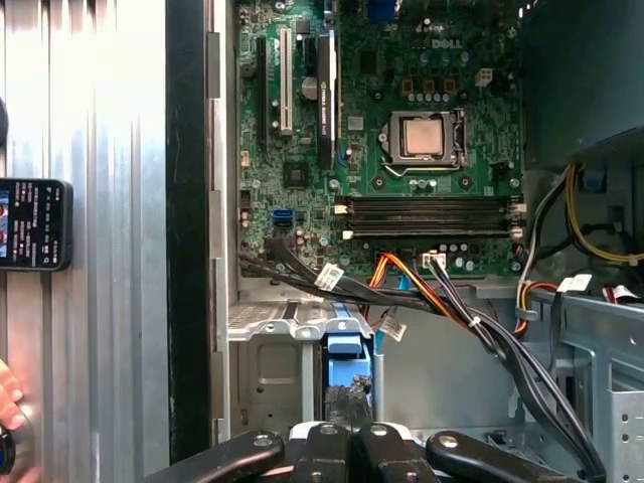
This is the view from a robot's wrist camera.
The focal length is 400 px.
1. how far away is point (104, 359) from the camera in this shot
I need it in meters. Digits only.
0.351
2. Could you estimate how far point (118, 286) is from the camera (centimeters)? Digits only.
35.1
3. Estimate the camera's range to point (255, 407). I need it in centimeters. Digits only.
34.8
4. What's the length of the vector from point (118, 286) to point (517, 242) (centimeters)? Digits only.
35.2
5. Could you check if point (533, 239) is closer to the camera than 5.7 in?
No.
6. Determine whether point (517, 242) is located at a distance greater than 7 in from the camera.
Yes.
